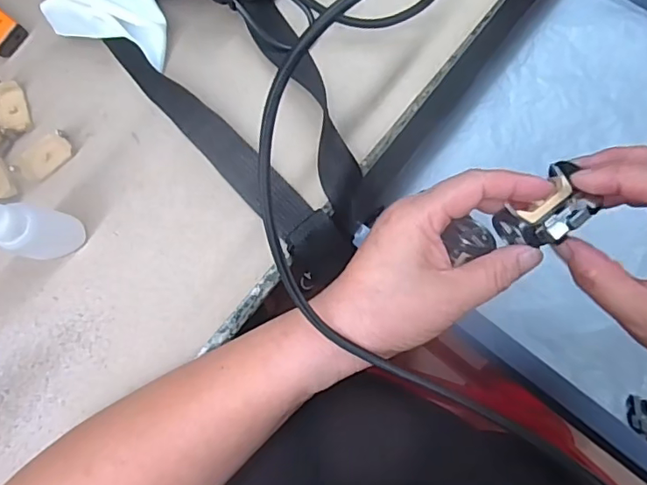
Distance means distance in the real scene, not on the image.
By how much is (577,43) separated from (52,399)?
0.59 metres

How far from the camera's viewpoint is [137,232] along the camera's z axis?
304mm

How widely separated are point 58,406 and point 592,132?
1.798 ft

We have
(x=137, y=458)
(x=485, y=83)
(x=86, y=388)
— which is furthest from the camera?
(x=485, y=83)

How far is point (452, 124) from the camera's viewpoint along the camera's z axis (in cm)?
56.8

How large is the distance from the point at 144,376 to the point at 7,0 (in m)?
0.25

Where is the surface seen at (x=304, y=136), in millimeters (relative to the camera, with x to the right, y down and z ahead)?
(-12, -61, 304)

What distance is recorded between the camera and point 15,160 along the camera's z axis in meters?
0.30

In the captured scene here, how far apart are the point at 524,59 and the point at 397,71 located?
12.91 inches

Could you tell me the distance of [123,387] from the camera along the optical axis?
292 mm

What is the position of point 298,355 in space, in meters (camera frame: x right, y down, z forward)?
(-0.012, 0.054, 0.256)

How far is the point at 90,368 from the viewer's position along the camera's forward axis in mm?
294

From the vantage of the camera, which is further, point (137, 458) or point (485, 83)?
point (485, 83)

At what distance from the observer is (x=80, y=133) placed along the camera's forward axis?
1.020ft

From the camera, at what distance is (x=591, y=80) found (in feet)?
1.89

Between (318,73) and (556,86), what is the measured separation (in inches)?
14.36

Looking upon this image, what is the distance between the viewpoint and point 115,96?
0.31 metres

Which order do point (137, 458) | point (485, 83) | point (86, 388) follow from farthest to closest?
point (485, 83) → point (86, 388) → point (137, 458)

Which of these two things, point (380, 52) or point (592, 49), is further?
point (592, 49)

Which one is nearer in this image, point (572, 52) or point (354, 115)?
point (354, 115)

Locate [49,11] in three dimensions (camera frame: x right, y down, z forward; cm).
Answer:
(-15.6, -13.1, 29.1)

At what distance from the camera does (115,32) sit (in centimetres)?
29.5

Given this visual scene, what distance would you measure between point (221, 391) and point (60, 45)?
0.759ft
